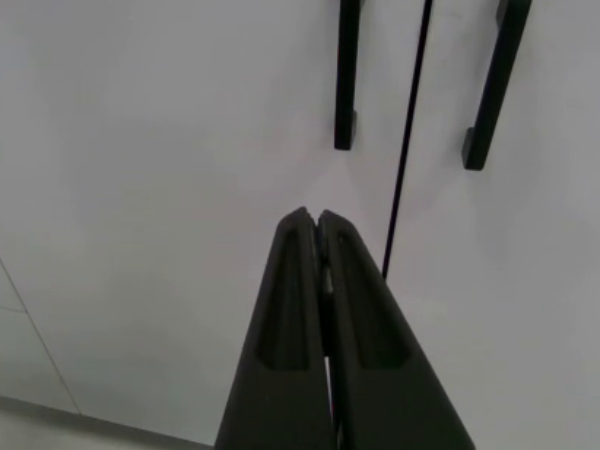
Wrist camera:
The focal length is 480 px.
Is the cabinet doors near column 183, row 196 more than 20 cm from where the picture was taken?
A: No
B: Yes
B
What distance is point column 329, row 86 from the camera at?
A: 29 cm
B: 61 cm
A
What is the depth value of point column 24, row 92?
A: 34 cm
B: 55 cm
A
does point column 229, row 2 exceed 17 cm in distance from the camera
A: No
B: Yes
B
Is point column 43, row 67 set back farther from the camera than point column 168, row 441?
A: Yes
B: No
B
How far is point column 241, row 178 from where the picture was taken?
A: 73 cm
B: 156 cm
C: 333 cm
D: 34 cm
D
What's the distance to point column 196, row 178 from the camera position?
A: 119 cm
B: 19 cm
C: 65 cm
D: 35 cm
D
